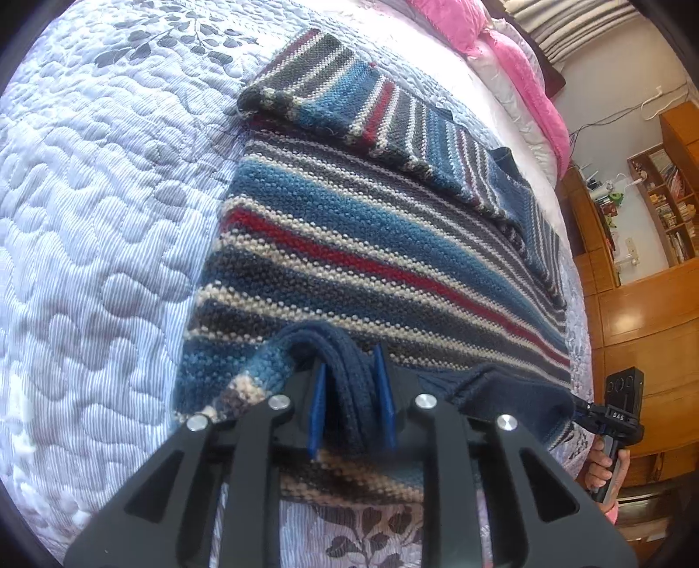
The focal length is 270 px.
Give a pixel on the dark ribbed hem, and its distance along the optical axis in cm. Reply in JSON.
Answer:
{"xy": [349, 374], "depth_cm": 10.3}

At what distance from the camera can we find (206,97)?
149mm

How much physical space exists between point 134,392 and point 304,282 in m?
0.109

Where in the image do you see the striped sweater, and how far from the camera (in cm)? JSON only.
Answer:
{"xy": [370, 244], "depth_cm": 16.2}

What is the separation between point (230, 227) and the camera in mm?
121

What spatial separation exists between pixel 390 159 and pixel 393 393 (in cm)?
17.2

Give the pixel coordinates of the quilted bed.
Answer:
(108, 217)

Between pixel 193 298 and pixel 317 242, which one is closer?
pixel 193 298

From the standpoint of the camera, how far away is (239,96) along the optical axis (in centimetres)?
14.6

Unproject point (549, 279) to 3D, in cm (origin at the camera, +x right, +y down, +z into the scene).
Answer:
(30.9, -0.9, 33.2)

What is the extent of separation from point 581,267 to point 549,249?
167.0 cm

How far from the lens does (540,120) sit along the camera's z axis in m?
0.684

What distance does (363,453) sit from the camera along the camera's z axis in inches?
3.75

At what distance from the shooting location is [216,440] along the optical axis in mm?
62

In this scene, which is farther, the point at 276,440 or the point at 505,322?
the point at 505,322

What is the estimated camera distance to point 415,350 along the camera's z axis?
0.162 m

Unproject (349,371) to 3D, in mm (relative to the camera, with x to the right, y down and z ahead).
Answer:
(0, 35, 103)

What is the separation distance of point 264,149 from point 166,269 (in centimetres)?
9.5

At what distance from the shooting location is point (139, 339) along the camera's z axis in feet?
0.332

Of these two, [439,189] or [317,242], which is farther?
[439,189]
